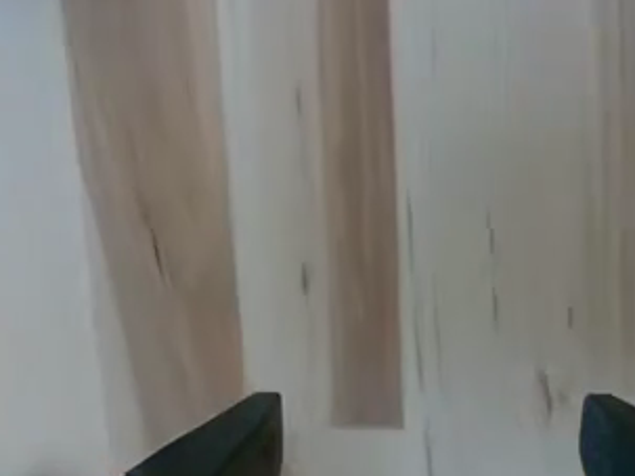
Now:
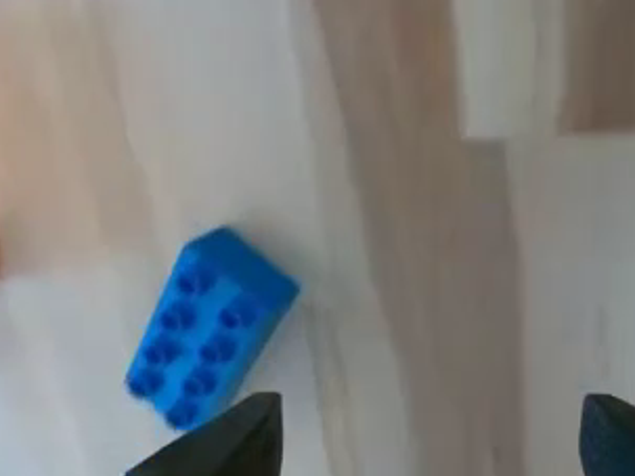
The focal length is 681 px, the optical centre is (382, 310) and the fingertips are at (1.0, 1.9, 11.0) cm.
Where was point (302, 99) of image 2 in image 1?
[100, 373]
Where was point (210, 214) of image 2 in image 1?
out of view
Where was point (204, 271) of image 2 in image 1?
out of view
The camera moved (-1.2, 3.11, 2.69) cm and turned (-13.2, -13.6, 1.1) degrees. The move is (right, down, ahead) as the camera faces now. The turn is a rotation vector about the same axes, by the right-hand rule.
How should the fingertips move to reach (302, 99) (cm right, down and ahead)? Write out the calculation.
In image 1: (100, 373)
Lens distortion: small
Without the rotation = (100, 373) rotated by (13.2, 13.6, -1.1) degrees = (275, 219)
Shift in y = 219 - 99 = 120 px
Pixels from centre = 219 - 310 = -91 px
Depth = (focal length * move down - pixels from centre * move ahead) / shift = (681 * 3.11 - (-91) * 2.69) / 120 = (2117.91 - (-244.79)) / 120 = 2362.7 / 120 = 19.7 cm
Right of the camera = (x - centre x) * depth / focal length = (302 - 382) * 19.7 / 681 = -2.3 cm
Down from the camera = (y - centre y) * depth / focal length = (99 - 310) * 19.7 / 681 = -6.1 cm
From the fingertips = (right, down, depth) - fingertips = (-2.3, -6.1, 19.7) - (1.0, 1.9, 11.0) = (-3.3, -8.0, 8.7) cm
Between the fingers? no
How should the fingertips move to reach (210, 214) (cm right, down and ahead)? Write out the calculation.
In image 1: out of view, so can't triangulate
Depth by eye ~ 22.2 cm
Right of the camera = (x - centre x) * depth / focal length = (210 - 382) * 22.2 / 681 = -5.6 cm
Down from the camera = (y - centre y) * depth / focal length = (214 - 310) * 22.2 / 681 = -3.1 cm
From the fingertips = (right, down, depth) - fingertips = (-5.6, -3.1, 22.2) - (1.0, 1.9, 11.0) = (-6.6, -5.0, 11.2) cm
Between the fingers? no
